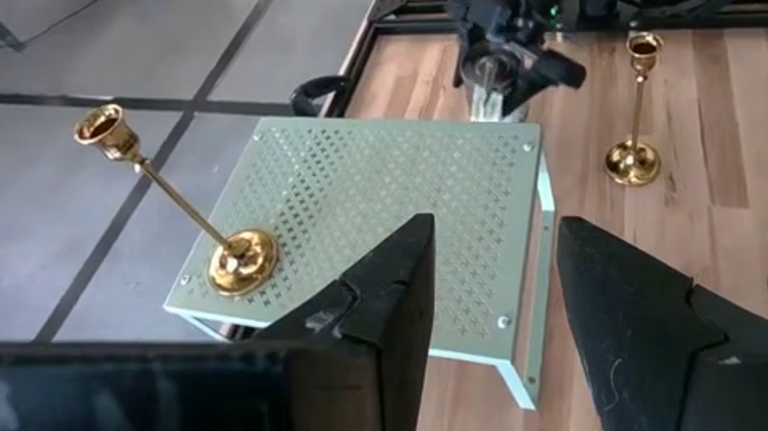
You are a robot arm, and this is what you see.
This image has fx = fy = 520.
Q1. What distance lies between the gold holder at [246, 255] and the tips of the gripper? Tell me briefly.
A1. Approximately 41.0 cm.

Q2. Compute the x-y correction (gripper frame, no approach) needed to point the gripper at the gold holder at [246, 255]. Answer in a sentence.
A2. It's 19.4 cm left and 18.5 cm down in the gripper's frame.

